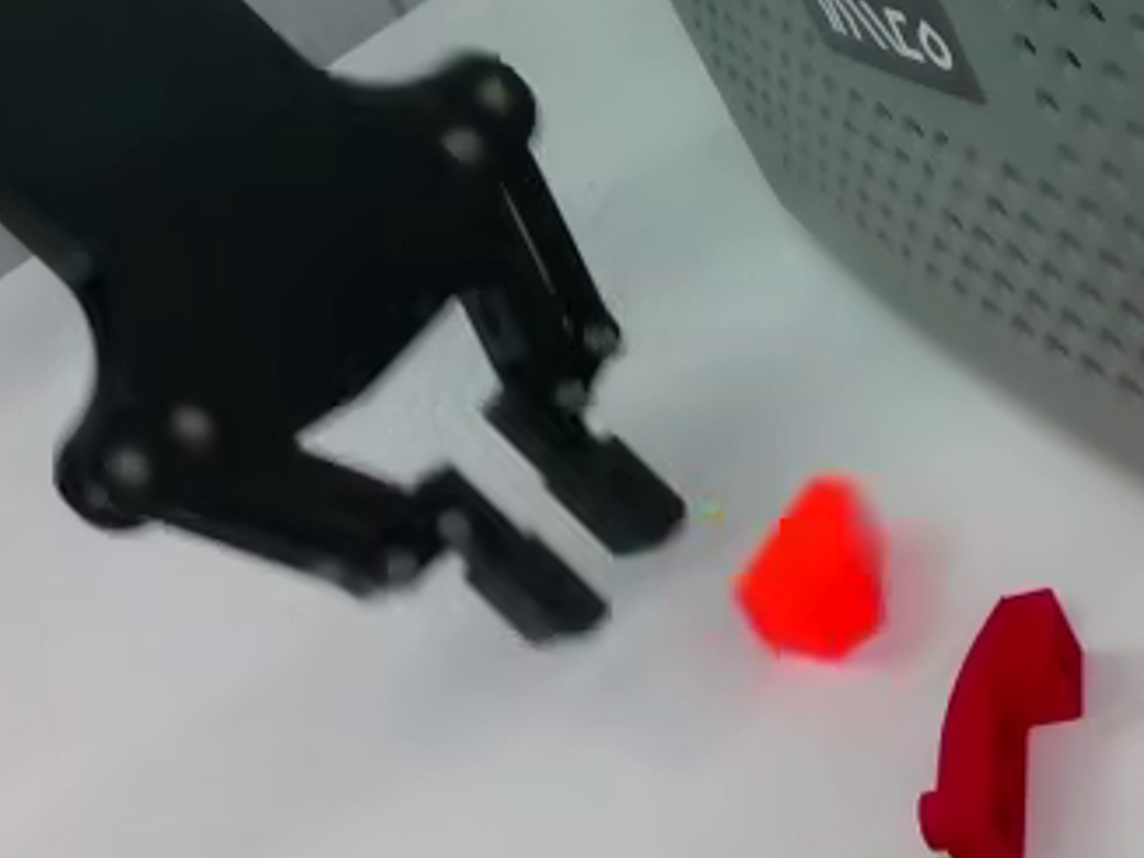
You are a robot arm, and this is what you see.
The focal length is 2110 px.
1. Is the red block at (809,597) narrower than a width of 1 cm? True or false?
false
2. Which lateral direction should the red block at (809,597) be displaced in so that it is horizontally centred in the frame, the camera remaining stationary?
left
